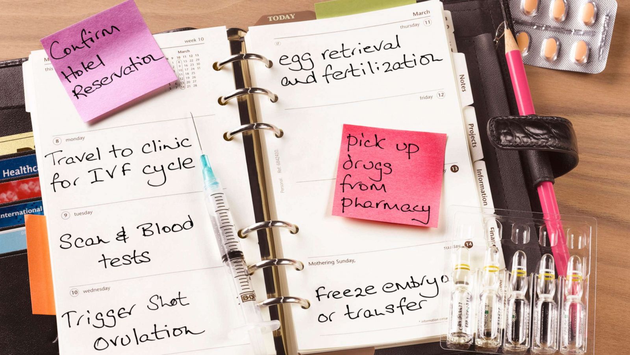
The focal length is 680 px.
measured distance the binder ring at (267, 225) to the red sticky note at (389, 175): 7 centimeters
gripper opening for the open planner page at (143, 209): 11 centimeters
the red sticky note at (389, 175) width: 5 centimeters
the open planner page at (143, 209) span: 16 centimeters
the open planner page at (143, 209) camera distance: 35 centimeters
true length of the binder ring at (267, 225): 3 centimeters
